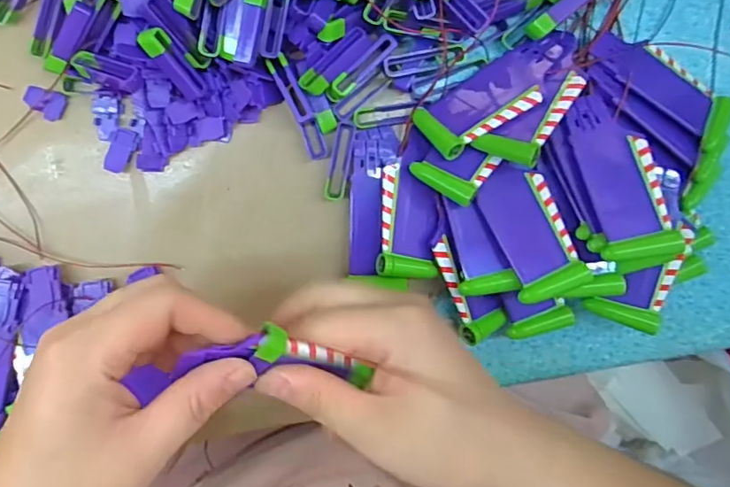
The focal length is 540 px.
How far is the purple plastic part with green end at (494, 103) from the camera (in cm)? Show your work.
Edges: (425, 138), (576, 43)
Physical span ≈ 10.1 cm
Span in pixels = sqrt((576 - 425)^2 + (138 - 43)^2) = 178 px
Depth = focal length * physical span / span in pixels = 540 * 10.1 / 178 = 30.6 cm
